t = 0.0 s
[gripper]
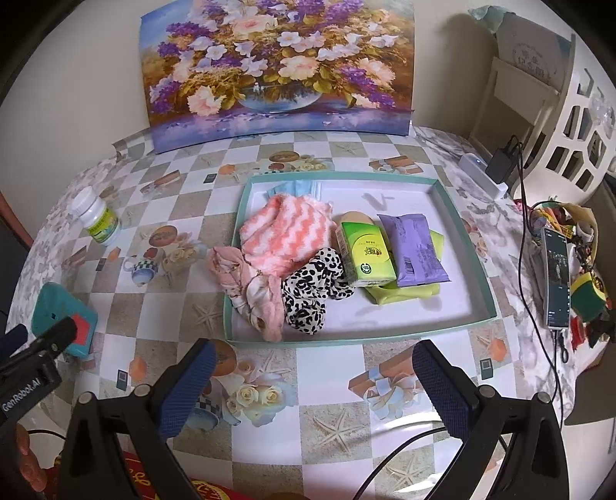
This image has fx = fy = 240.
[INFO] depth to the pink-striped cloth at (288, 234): 0.224 m
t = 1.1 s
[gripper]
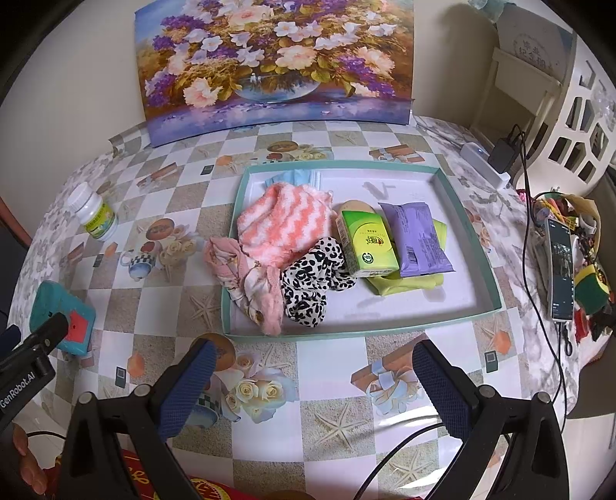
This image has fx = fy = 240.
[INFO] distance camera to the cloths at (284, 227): 0.216 m
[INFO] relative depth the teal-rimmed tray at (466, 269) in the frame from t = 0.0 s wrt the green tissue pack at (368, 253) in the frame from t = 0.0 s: 0.043 m
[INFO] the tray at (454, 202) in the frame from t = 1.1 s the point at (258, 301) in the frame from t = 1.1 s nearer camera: the point at (258, 301) in the frame from t = 1.1 s
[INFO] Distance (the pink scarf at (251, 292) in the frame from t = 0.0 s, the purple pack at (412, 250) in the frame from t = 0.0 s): 0.168 m
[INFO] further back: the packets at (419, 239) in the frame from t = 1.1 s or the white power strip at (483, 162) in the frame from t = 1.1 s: the white power strip
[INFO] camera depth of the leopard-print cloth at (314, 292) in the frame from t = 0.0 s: 0.221 m
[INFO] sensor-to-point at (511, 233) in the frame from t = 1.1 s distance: 0.284 m
